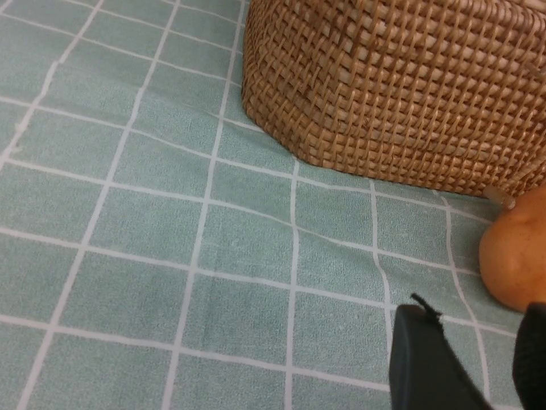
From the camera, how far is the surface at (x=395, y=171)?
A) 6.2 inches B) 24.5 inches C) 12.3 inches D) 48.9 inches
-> C
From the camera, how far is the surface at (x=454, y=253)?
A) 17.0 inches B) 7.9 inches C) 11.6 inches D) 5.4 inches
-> C
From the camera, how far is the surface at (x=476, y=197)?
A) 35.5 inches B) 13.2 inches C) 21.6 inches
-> B
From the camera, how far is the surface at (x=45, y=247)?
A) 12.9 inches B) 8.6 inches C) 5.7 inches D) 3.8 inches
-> B
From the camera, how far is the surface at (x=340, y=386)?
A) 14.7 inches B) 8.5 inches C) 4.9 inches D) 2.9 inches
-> B
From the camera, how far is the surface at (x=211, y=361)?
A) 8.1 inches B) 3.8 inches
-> A
